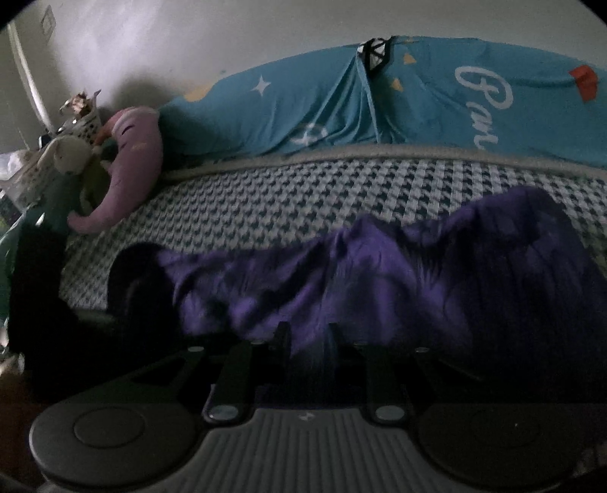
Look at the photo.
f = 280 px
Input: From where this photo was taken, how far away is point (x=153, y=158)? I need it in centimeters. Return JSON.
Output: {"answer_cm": 49.4}
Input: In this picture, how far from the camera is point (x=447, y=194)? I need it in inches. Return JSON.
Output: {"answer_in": 11.2}
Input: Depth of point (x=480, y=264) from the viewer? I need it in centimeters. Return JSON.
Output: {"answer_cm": 16.3}
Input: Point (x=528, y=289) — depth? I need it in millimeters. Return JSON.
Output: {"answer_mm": 146}
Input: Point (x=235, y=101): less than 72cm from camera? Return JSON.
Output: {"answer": true}
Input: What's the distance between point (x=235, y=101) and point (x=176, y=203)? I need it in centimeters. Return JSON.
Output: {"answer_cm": 22.1}
